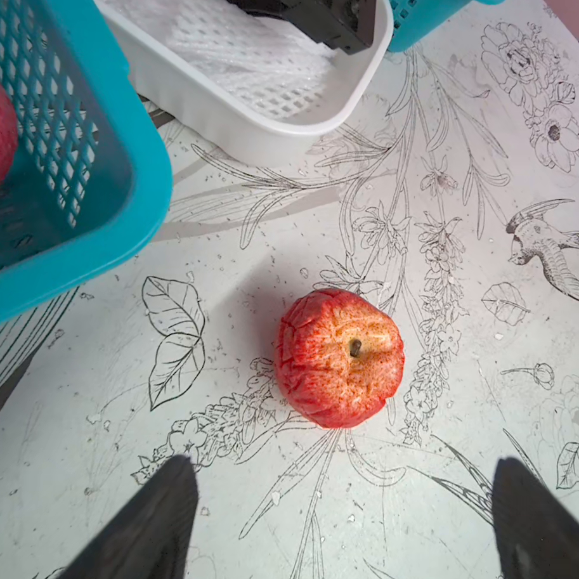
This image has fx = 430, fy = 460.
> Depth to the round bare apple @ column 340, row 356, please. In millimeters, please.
207 mm.
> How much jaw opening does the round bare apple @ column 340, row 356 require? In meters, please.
0.065 m.
